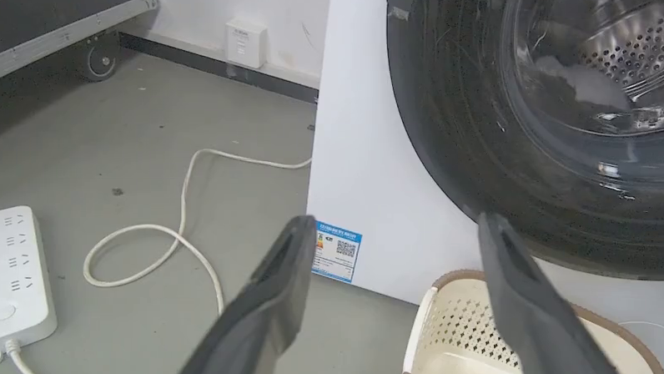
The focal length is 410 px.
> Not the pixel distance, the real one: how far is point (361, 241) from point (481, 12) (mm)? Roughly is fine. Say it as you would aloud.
Three hundred thirty-one millimetres
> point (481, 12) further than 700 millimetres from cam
No
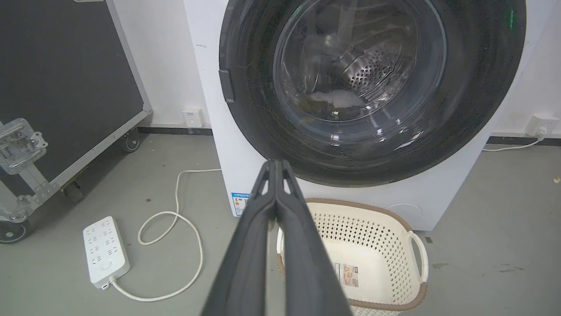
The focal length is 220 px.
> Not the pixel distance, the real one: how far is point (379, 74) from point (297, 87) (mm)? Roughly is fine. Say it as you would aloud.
One hundred sixty-six millimetres
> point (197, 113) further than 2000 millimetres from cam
No
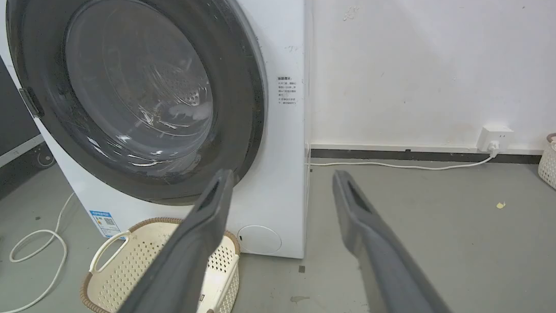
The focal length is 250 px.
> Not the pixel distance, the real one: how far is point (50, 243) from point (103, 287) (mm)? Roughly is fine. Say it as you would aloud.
Four hundred thirty-four millimetres
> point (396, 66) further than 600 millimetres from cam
Yes
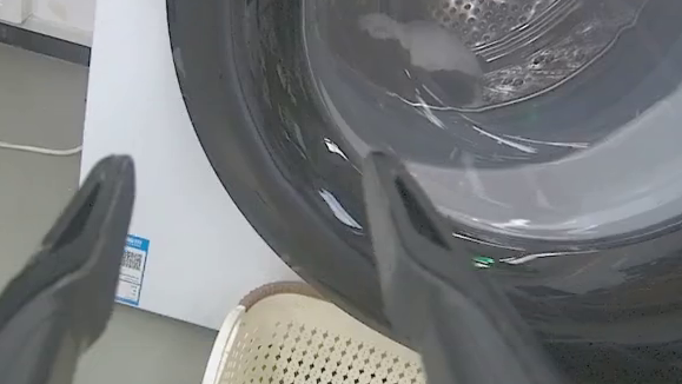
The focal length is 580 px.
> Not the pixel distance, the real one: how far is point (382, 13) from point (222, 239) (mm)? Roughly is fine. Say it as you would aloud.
Two hundred seventy-four millimetres
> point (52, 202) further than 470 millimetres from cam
Yes
